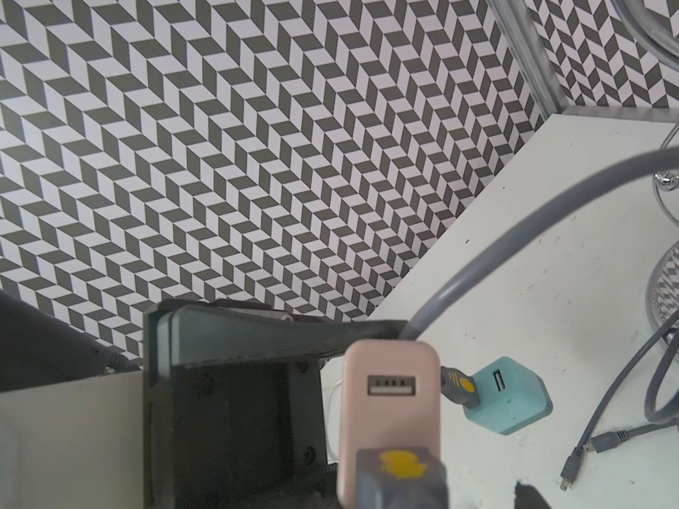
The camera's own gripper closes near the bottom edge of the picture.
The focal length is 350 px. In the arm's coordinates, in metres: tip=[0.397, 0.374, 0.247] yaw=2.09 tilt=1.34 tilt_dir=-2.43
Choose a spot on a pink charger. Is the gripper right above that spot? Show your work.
Pink charger: pixel (387, 399)
Going straight down, the gripper lands at: (391, 503)
Offset right in the image ≈ 0.012 m
Offset up in the image ≈ 0.016 m
Image right, in the arm's axes = (cos(yaw), sin(yaw)) = (cos(2.09), sin(2.09)) = (-0.496, 0.868)
Image up, in the arm's axes = (-sin(yaw), cos(yaw)) = (-0.868, -0.496)
Move = offset right × image right + offset up × image up = 0.012 × (-0.496, 0.868) + 0.016 × (-0.868, -0.496) = (-0.020, 0.002) m
Goal = tip + move = (0.397, 0.374) + (-0.020, 0.002) = (0.377, 0.376) m
Length of the move = √((-0.020)² + 0.002²) = 0.02010 m
Lined up (within 0.02 m)? 0.02010 ≥ 0.02, so no
